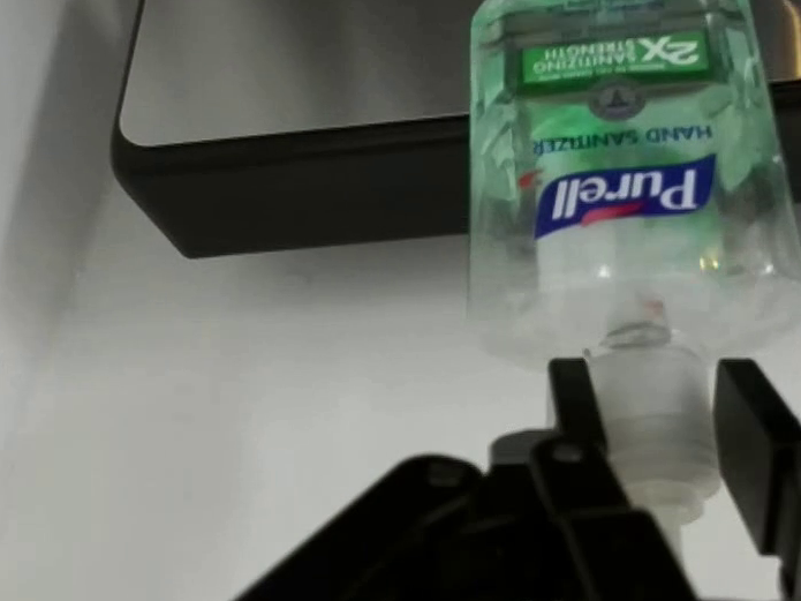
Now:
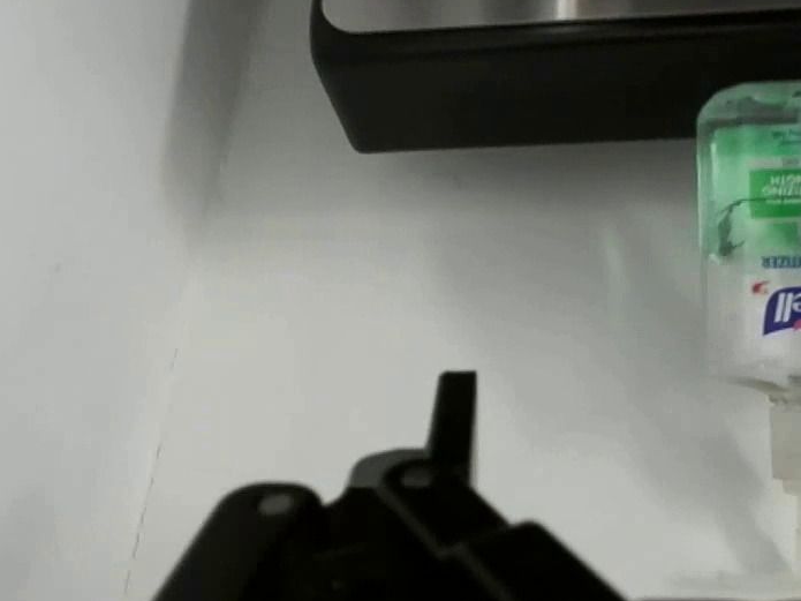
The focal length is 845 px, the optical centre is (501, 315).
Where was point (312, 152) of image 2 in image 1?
[169, 259]
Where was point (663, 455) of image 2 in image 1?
hidden
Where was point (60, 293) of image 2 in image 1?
out of view
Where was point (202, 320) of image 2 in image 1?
[42, 437]
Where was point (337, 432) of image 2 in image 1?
[167, 548]
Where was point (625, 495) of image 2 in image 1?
hidden
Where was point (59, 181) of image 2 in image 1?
out of view
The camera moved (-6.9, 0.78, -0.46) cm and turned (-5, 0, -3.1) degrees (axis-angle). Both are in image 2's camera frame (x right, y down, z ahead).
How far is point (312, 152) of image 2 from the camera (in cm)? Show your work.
Same point in image 1: (169, 259)
Lens distortion: small
With the camera's turn undone = (169, 259) rotated by (5, 0, 3.1) degrees = (171, 166)
Shift in x = 171 - 312 = -141 px
Pixels from centre = 171 - 501 = -330 px
Depth = (focal length × move right - pixels from centre × move ahead) / shift = (845 × (-6.9) - (-330) × (-0.46)) / (-141) = (-5830.5 - 151.8) / (-141) = -5982.3 / (-141) = 42.4 cm
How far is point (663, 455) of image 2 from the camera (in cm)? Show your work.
Same point in image 1: hidden, so can't triangulate
Depth by eye ≈ 33.3 cm
